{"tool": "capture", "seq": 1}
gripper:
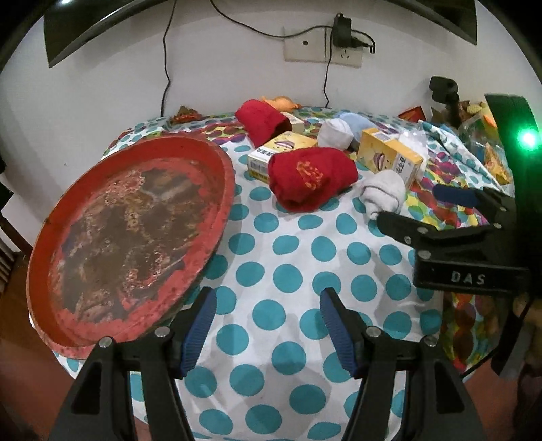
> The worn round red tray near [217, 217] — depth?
Approximately 162 mm
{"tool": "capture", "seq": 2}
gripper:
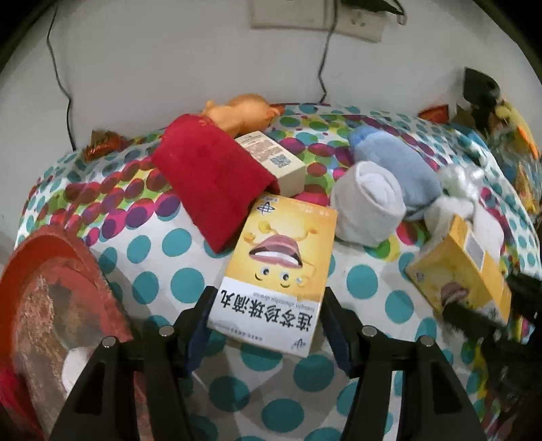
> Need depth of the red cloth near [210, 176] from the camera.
Approximately 117 mm
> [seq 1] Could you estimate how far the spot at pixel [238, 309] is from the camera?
Approximately 154 mm
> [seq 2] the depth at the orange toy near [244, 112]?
Approximately 169 mm
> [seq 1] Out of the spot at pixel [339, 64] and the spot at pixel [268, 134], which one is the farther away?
The spot at pixel [339, 64]
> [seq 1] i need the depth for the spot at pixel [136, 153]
Approximately 287 mm
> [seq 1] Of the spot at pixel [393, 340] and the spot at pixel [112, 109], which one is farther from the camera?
The spot at pixel [112, 109]
